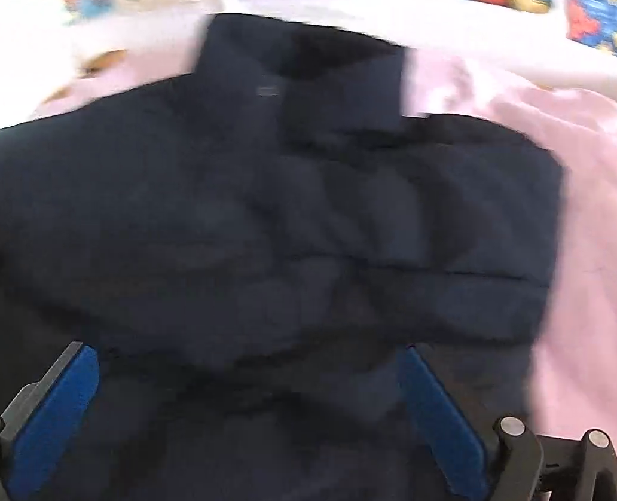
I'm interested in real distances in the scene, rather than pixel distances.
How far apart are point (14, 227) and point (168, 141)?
0.570 feet

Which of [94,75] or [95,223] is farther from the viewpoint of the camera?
[94,75]

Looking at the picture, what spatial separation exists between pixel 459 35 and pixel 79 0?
846 mm

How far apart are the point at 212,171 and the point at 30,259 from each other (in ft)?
0.581

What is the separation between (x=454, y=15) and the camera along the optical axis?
17.03 inches

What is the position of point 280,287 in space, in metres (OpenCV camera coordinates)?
(-0.018, 0.024, 0.234)

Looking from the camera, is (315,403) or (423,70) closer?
(315,403)

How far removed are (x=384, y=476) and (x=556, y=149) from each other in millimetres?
319

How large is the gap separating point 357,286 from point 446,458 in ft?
0.506

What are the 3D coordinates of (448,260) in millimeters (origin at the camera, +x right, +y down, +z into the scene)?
(90, 7, 226)

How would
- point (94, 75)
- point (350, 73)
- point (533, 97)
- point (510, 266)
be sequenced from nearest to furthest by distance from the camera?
point (510, 266) < point (350, 73) < point (533, 97) < point (94, 75)

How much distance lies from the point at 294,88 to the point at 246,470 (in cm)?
32.9

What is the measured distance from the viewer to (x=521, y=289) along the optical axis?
0.205m

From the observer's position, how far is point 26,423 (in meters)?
0.059

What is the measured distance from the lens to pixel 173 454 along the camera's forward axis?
0.158 meters

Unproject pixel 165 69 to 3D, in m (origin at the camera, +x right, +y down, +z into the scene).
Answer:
(-0.193, -0.255, 0.447)

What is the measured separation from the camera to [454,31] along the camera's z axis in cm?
45.2

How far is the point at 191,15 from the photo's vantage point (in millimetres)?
588

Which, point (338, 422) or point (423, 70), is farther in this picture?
point (423, 70)

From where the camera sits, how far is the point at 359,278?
23.5 cm

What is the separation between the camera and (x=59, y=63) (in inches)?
32.35

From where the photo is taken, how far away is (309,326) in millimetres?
216

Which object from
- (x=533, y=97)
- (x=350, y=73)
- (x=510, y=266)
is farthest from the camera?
(x=533, y=97)
